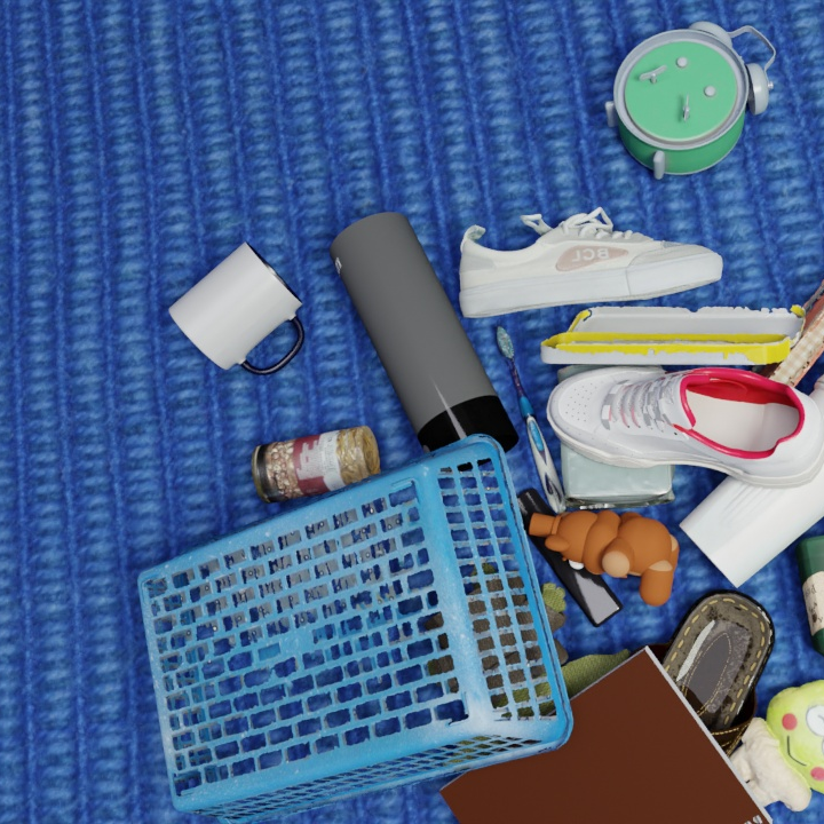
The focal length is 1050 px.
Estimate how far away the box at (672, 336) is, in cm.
89.9
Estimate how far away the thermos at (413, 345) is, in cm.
96.4
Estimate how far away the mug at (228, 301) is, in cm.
100.7
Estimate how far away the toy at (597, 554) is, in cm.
90.0
